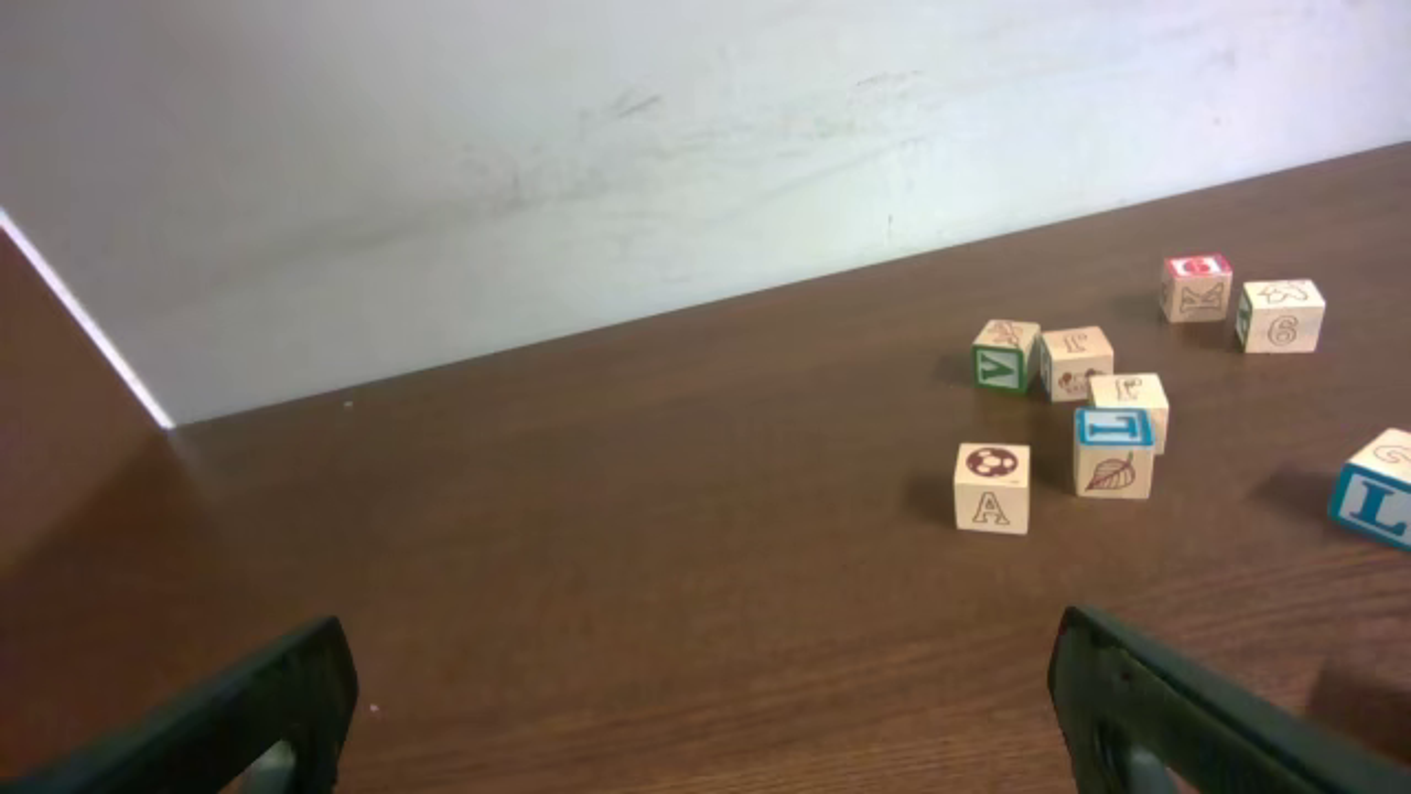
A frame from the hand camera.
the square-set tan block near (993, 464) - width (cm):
3
